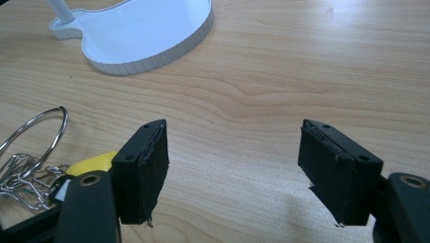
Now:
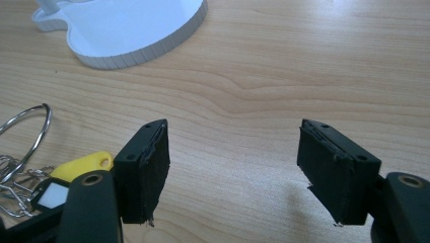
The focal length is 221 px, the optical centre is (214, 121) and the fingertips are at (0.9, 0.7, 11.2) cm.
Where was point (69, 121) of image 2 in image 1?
[83, 123]
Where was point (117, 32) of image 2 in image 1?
[128, 41]
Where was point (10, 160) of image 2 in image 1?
[29, 158]
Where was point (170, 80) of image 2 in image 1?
[178, 86]
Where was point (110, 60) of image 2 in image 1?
[121, 66]
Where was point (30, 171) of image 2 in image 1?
[48, 168]
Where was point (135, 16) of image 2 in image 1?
[146, 26]
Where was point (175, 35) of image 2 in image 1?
[183, 44]
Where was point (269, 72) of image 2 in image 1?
[271, 79]
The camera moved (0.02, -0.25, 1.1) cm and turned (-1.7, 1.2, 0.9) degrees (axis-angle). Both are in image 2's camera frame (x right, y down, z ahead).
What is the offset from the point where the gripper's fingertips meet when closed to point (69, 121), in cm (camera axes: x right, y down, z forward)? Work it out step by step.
In image 1: (83, 123)
Lens distortion: small
Corrected for the turn = (83, 123) rotated by (1.7, -1.2, -0.9) degrees = (77, 119)
Parallax in x = 77 - 69 = 8 px, too small to triangulate
Depth ≈ 19.4 cm
Right of the camera ≈ -12.9 cm
Down from the camera ≈ 0.1 cm
Offset = (right, down, depth) - fingertips = (-12.9, 0.1, 19.4) - (0.9, 0.7, 11.2) = (-13.8, -0.6, 8.2) cm
Between the fingers? no
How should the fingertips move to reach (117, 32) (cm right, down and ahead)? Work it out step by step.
In image 1: (128, 41)
Lens distortion: small
Corrected for the turn = (128, 41) rotated by (1.7, -1.2, -0.9) degrees = (120, 34)
Parallax in x = 120 - 117 = 3 px, too small to triangulate
Depth ≈ 23.9 cm
Right of the camera = (x - centre x) × depth / focal length = (117 - 214) × 23.9 / 221 = -10.5 cm
Down from the camera = (y - centre y) × depth / focal length = (32 - 121) × 23.9 / 221 = -9.6 cm
Offset = (right, down, depth) - fingertips = (-10.5, -9.6, 23.9) - (0.9, 0.7, 11.2) = (-11.4, -10.3, 12.7) cm
Between the fingers? no
